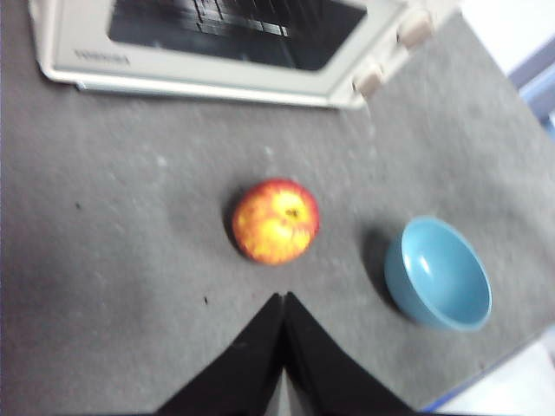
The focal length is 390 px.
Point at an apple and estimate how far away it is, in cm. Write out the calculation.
Position in the image: (275, 221)
Opposite edges: (249, 257), (302, 186)
Size in the image = √((302 − 249)² + (257 − 186)²) = 89 px
Physical size ≈ 7.7 cm
Distance = focal length × physical size ÷ size in the image = 390 × 7.7 ÷ 89 = 33.7 cm
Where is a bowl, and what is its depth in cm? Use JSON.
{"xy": [438, 273], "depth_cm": 45.9}
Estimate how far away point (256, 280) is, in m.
0.355
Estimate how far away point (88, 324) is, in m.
0.273
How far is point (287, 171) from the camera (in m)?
0.442
